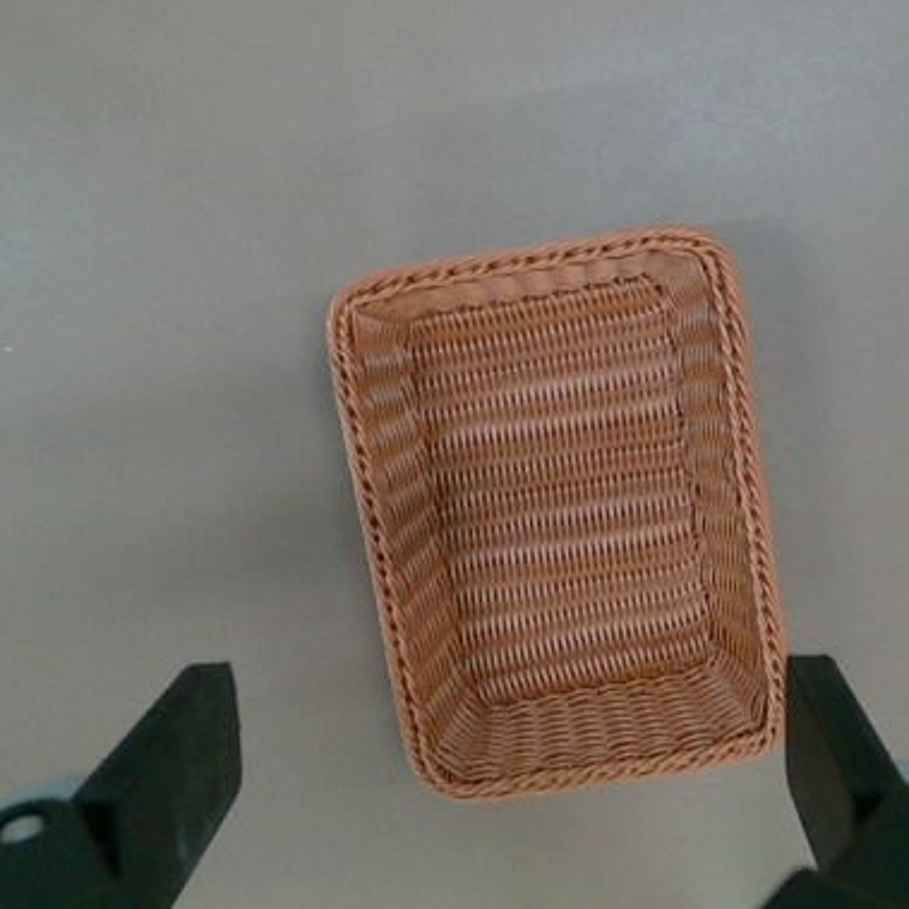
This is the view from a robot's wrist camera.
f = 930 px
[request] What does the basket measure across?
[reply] 238 mm
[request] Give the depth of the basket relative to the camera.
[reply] 606 mm
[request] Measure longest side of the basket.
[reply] 336 mm
